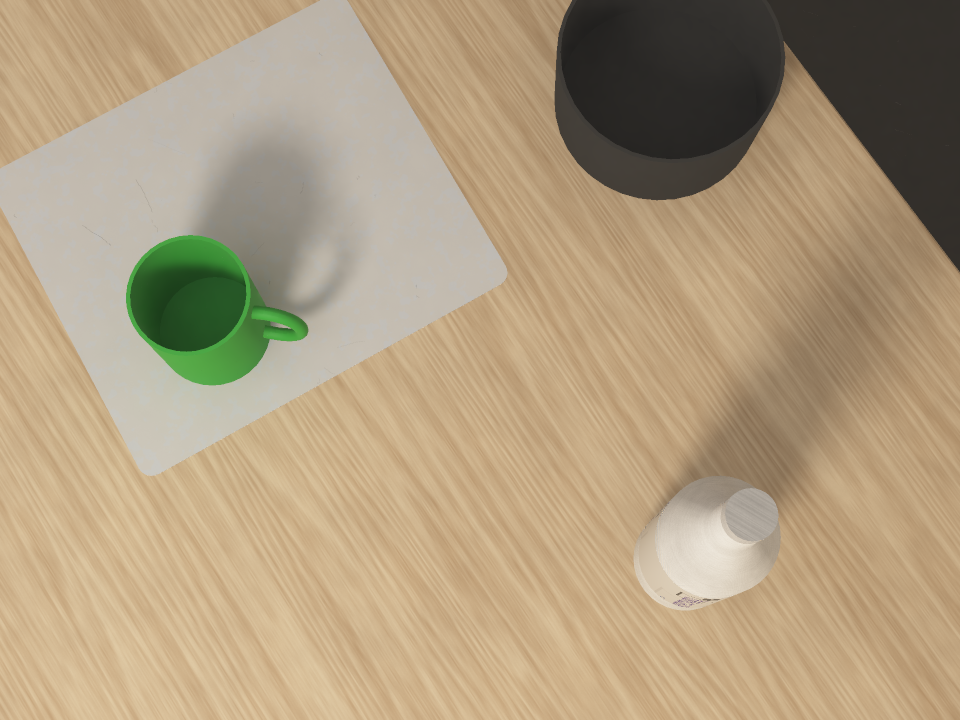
Depth estimate for the mug at pixel (202, 309), please. Report lengths in cm. Roughly is fine.
=> ~120 cm.
Between the bottle at pixel (708, 543) and the pot at pixel (665, 89), what's closest to the camera?
=> The bottle.
camera to the point at (176, 254) distance pls
Report lengths in cm. Roughly is fine.
=> ~113 cm.
I want to know how far the point at (710, 473) is from the camera. Report lengths in cm. Roughly is fine.
=> ~118 cm.
What's the z-distance of the point at (578, 142) from the camera (cm)? Roughly is fine.
=> ~118 cm.
Depth reading at the point at (680, 183) (cm)? Roughly is fine.
=> ~118 cm.
